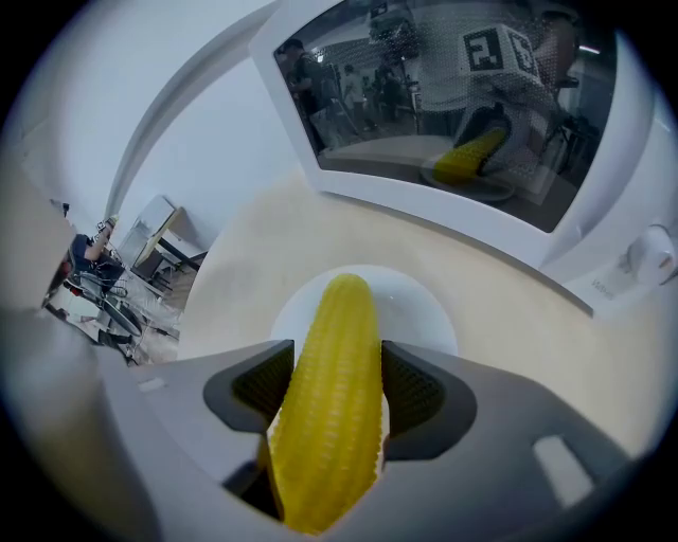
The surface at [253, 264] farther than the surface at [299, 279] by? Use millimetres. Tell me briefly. Approximately 41 millimetres.
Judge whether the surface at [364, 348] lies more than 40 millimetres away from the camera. yes
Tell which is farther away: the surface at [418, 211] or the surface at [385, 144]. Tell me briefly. The surface at [418, 211] lies farther out.
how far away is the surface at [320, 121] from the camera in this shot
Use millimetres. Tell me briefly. It's roughly 149 millimetres from the lens.
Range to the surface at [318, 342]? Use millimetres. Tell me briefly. Roughly 87 millimetres.
